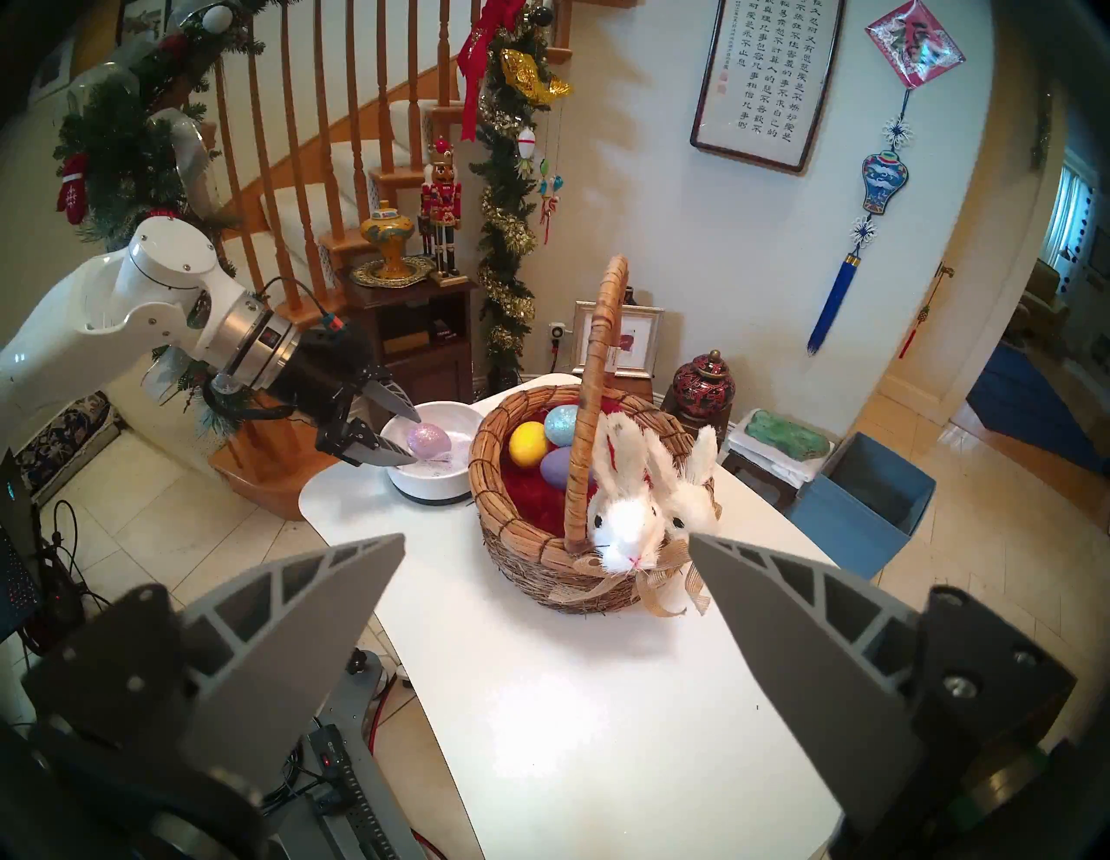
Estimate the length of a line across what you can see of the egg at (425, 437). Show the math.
Real size ≈ 4.9 cm
Opposite edges: (416, 424), (440, 458)
Size in the image = √((440 - 416)² + (458 - 424)²) = 42 px
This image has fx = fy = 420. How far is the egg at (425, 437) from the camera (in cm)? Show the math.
Depth = focal length · real size / size in the image = 420 · 4.9 / 42 = 49.0 cm
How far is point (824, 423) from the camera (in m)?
1.449
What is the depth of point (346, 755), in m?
0.770
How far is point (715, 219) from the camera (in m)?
1.332
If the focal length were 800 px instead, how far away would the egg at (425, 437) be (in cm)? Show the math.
Depth = focal length · real size / size in the image = 800 · 4.9 / 42 = 93.3 cm
